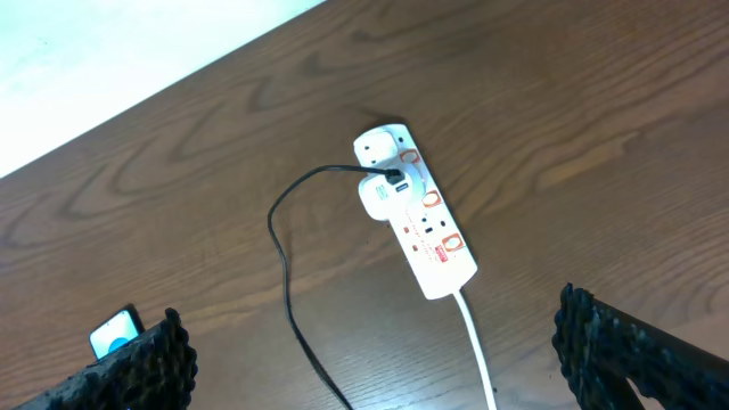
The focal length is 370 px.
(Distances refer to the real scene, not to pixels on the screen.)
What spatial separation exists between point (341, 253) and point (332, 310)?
0.07m

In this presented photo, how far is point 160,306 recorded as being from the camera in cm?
49.3

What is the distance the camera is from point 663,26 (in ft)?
1.36

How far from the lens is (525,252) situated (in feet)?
1.36

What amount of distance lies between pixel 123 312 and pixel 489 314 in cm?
47.1

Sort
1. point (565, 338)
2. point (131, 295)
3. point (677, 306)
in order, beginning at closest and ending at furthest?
1. point (565, 338)
2. point (677, 306)
3. point (131, 295)

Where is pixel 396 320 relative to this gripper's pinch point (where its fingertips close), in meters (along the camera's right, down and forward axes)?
(0.042, 0.102, 0.335)

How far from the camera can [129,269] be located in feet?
1.68

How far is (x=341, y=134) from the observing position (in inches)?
18.70

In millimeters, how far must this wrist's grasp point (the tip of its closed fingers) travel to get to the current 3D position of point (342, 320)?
364

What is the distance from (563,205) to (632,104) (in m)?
0.14

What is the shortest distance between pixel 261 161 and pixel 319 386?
29.1 centimetres

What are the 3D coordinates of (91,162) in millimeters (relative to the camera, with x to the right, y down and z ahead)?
(-403, -61, 549)

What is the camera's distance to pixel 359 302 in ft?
1.45

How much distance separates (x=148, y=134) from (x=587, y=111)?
581 mm

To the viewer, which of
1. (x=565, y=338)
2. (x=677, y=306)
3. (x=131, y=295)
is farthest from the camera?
(x=131, y=295)

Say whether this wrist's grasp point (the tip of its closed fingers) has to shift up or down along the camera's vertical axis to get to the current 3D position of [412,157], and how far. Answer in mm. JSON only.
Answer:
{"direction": "up", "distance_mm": 87}

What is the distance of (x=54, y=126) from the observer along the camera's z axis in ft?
1.76

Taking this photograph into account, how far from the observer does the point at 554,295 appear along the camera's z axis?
1.319 ft

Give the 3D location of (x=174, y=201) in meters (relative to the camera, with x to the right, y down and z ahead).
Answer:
(-0.258, -0.003, 0.511)

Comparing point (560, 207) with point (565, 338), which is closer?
point (565, 338)

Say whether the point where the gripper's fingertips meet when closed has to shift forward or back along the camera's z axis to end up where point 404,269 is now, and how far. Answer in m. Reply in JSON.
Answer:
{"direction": "forward", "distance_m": 0.340}

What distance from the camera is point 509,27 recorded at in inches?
17.67

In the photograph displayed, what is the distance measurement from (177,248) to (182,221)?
0.123ft

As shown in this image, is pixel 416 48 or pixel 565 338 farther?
pixel 416 48

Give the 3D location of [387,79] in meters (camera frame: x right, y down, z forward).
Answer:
(0.034, -0.158, 0.472)

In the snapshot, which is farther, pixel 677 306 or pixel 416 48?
pixel 416 48
